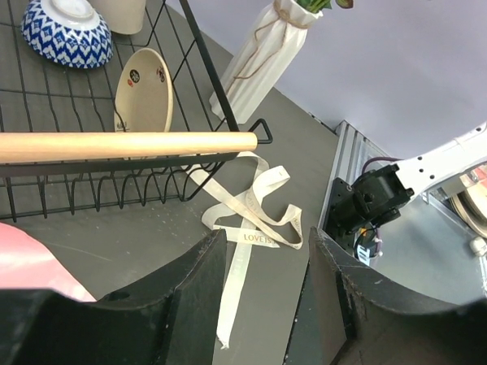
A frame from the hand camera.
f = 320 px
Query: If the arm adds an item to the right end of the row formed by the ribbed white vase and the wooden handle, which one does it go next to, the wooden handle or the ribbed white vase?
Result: the ribbed white vase
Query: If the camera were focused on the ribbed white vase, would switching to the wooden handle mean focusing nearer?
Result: yes
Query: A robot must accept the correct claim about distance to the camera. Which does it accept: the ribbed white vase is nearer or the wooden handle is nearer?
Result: the wooden handle is nearer
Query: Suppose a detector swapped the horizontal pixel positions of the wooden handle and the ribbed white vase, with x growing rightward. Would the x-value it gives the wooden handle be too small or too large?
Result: too large
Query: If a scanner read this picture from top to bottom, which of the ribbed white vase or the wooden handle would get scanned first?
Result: the ribbed white vase
